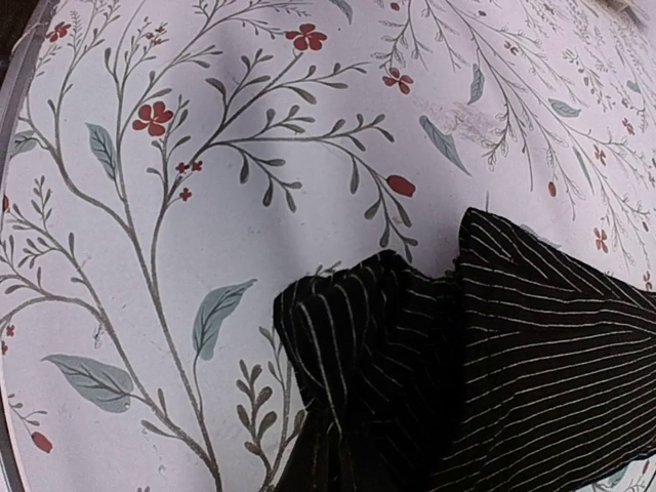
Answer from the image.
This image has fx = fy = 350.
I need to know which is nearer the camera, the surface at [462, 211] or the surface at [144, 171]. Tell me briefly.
The surface at [144, 171] is closer.
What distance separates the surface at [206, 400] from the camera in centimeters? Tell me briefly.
9.1 centimeters or so.
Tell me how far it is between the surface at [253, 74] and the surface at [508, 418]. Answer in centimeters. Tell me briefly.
roughly 15.6 centimeters
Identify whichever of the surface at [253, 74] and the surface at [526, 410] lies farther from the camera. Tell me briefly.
The surface at [253, 74], I'd say.
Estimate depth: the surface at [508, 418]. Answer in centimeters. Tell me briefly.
The camera is 9.2 centimeters from the surface at [508, 418].
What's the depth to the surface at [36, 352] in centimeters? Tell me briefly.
I'd estimate 8.2 centimeters.
